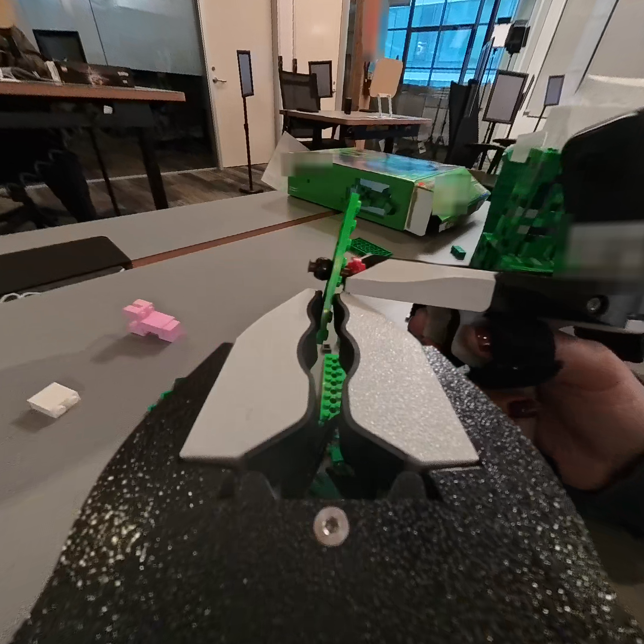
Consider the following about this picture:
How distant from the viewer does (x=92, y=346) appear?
0.786 ft

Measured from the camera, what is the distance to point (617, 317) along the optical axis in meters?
0.112

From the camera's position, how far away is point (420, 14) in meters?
4.493

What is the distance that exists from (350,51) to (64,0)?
3.466 metres

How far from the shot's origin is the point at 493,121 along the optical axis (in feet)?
7.401

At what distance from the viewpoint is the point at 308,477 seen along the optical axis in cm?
16.5

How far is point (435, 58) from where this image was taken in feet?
15.122

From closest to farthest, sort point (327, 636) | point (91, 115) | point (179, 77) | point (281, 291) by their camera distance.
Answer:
point (327, 636) < point (281, 291) < point (91, 115) < point (179, 77)

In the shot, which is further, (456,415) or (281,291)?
(281,291)

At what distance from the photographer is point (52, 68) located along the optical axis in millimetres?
1288

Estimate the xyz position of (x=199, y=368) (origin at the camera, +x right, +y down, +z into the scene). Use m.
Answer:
(-0.034, 0.013, 0.087)

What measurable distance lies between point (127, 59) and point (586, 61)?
249.41 inches

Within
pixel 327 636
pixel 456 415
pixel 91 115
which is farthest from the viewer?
pixel 91 115

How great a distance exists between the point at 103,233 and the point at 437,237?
18.95 inches

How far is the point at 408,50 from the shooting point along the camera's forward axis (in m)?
4.686

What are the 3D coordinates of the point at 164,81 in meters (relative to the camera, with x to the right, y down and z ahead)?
(-1.615, -2.458, 3.103)

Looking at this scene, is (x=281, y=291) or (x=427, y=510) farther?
(x=281, y=291)

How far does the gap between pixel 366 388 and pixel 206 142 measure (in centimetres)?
445.3

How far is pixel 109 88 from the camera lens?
3.834 ft

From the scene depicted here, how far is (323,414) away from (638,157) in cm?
20.6

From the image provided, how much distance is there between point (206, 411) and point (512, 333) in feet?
0.376

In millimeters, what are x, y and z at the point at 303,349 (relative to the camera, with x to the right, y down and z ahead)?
(-6, 9, 94)
